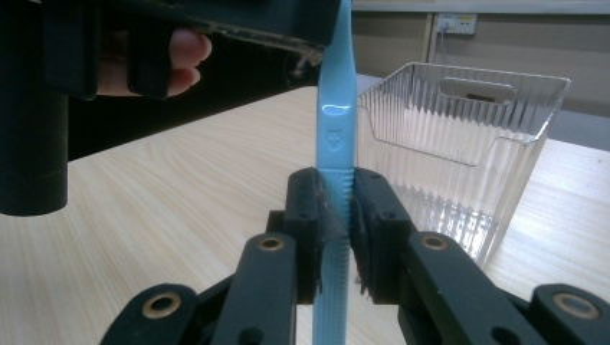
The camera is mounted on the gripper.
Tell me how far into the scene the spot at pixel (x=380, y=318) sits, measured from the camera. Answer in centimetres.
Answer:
Close to 18.7 centimetres.
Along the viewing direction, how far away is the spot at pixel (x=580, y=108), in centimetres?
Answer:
It's 107.9 centimetres away.
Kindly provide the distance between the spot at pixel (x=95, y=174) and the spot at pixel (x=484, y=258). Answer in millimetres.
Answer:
Straight line: 399 millimetres.
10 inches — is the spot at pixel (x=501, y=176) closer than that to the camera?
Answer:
yes
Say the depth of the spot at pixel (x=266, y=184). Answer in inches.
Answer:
Roughly 12.8 inches.
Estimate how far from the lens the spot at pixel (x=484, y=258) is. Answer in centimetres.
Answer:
Depth: 19.3 centimetres.
